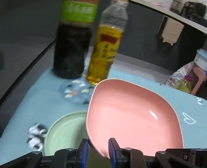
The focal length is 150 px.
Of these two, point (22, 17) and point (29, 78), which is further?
point (29, 78)

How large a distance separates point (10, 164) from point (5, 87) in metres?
0.416

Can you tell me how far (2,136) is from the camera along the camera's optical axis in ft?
0.679

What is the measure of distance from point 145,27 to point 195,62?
2.205 feet

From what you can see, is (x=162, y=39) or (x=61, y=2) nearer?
(x=61, y=2)

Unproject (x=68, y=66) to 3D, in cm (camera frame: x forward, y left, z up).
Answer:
(36.5, 8.3, 4.3)

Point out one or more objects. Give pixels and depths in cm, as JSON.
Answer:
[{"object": "pink plate", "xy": [130, 119], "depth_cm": 22.5}, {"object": "green plate", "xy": [64, 131], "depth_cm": 24.8}]

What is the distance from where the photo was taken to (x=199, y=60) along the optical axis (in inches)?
48.46

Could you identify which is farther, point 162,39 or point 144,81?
point 162,39

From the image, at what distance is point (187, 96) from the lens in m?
0.494

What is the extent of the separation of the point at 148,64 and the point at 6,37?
5.726 feet

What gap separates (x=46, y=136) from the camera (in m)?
0.222

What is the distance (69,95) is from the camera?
1.096 ft

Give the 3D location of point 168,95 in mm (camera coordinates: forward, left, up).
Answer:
(458, -208, -30)

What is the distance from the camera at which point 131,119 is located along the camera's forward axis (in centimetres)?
22.7

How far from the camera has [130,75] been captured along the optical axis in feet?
1.593

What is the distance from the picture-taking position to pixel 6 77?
1.311 feet
